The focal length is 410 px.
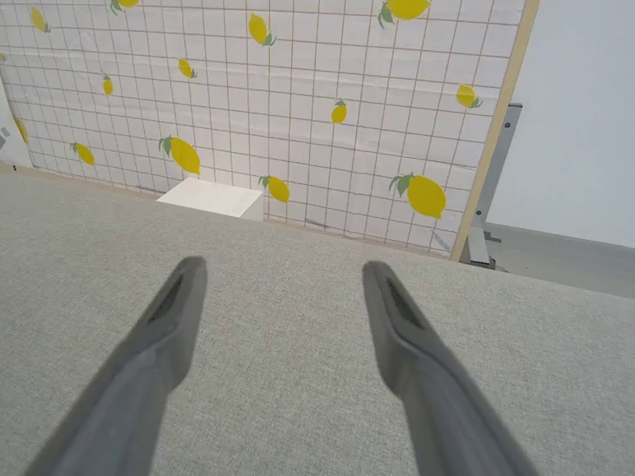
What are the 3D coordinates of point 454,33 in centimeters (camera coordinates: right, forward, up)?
(24.2, 73.7, 36.4)

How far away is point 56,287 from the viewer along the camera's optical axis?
319 mm

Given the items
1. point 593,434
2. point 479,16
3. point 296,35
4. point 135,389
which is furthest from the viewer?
point 296,35

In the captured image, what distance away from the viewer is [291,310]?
12.71 inches

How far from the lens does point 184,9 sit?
0.82m

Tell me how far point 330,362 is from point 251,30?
2.483 feet

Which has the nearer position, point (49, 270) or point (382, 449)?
point (382, 449)

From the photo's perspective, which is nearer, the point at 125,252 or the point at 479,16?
the point at 125,252

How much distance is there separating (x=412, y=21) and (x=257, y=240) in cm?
56.2

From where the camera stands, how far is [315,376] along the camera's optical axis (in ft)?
0.89

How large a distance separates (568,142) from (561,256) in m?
0.30

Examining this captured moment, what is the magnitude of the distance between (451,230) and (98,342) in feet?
2.63

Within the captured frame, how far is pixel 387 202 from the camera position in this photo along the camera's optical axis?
0.94 meters

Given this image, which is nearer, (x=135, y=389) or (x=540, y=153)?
(x=135, y=389)

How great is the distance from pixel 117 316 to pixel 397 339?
0.27 metres

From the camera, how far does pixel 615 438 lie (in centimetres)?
25.3

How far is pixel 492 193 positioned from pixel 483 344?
2.667 feet

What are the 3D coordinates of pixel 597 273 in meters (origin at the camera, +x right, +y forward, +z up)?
(0.695, 1.080, -0.088)

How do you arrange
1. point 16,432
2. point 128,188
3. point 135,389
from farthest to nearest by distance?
point 128,188 → point 16,432 → point 135,389

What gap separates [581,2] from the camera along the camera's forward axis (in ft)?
2.68

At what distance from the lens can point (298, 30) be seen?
0.80 metres

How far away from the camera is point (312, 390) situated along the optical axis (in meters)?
0.26

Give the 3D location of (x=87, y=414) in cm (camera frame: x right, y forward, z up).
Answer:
(-3.7, 6.2, -2.9)
